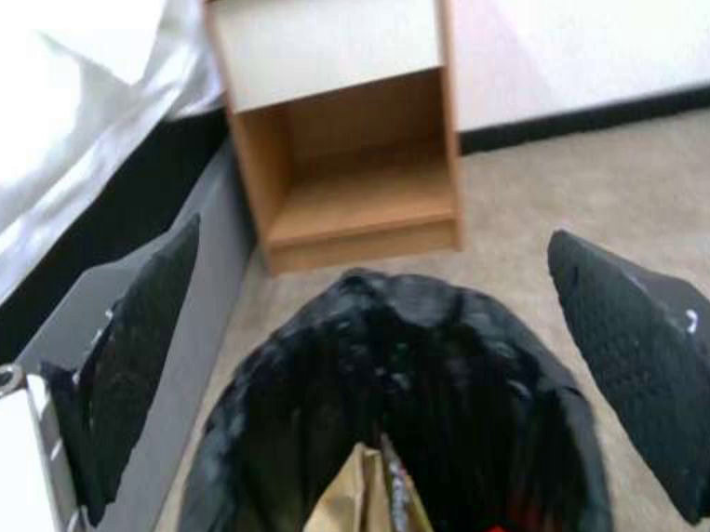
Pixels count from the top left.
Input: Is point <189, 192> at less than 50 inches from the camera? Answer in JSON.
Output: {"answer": true}
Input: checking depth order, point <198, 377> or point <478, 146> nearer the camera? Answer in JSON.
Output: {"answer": "point <198, 377>"}
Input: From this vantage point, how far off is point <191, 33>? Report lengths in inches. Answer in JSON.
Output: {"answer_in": 25.5}
